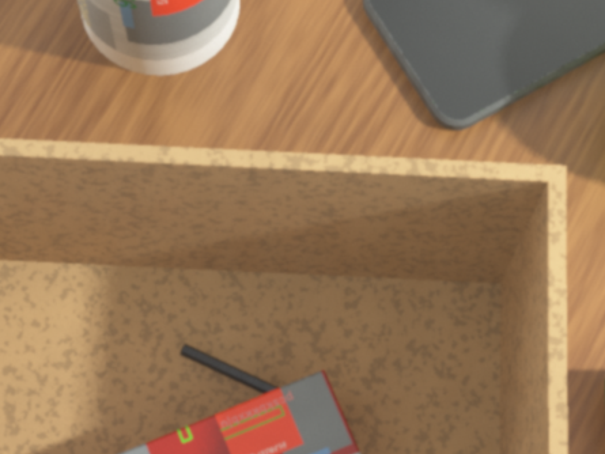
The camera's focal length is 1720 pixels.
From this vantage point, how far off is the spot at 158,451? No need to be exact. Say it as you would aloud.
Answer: Five hundred eighty-four millimetres.
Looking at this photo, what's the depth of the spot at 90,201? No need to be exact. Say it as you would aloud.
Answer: Five hundred seventy millimetres.
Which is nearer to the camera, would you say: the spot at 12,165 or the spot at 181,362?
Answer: The spot at 12,165.
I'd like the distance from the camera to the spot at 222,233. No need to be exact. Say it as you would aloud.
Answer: Five hundred ninety-seven millimetres.
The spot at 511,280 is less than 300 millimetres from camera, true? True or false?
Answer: False.
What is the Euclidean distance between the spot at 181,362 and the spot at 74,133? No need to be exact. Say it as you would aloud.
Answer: One hundred millimetres.
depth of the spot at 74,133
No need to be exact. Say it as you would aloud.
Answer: Six hundred sixty millimetres.
